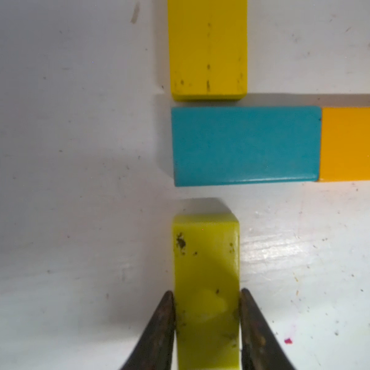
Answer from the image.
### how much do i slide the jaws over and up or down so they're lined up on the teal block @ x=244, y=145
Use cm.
Right by 1.6 cm / up by 6.3 cm

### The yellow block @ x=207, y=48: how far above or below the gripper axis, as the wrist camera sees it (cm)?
Up by 9.5 cm

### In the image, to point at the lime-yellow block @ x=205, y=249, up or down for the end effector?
Up

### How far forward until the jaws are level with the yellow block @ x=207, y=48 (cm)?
2.7 cm

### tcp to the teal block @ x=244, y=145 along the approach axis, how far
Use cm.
1.7 cm

